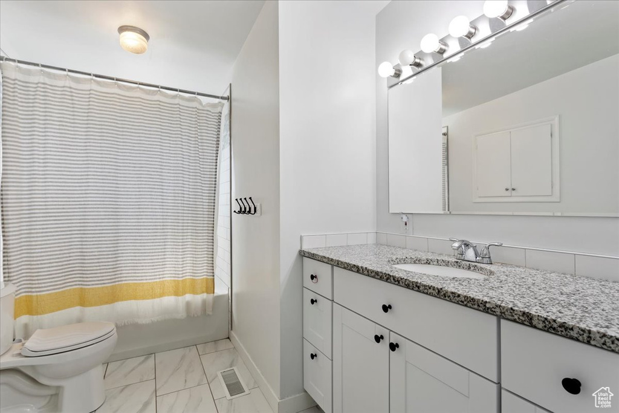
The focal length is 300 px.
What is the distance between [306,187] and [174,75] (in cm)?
186

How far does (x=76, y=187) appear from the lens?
2076 millimetres

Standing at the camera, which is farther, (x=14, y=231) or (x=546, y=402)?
(x=14, y=231)

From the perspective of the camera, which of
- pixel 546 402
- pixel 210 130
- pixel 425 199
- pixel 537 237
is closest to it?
pixel 546 402

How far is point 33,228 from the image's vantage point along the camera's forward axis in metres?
1.96

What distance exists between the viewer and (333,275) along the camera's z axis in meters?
1.43

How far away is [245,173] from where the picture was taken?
7.34 ft

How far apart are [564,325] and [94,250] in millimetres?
2543

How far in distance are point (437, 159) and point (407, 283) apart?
86 centimetres

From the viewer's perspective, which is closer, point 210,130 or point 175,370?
point 175,370

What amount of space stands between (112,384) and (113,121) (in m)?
1.79

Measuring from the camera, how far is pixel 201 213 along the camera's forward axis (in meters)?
2.45

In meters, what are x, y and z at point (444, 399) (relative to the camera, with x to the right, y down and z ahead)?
(0.40, 0.57, 0.89)

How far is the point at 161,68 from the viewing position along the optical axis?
2551 millimetres

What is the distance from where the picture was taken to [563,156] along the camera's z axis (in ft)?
3.65

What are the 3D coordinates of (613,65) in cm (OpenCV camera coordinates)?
(101, -47, 100)

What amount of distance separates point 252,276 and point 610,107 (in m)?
1.95

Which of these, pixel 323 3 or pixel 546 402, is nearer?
pixel 546 402

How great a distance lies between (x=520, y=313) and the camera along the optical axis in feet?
2.27

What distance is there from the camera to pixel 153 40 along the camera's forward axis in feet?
7.13

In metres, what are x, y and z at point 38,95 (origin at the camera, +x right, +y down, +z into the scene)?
(-1.80, -0.74, 2.00)

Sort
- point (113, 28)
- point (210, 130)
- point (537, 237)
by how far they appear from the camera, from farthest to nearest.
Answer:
point (210, 130) → point (113, 28) → point (537, 237)

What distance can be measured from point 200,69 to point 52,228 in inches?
65.5
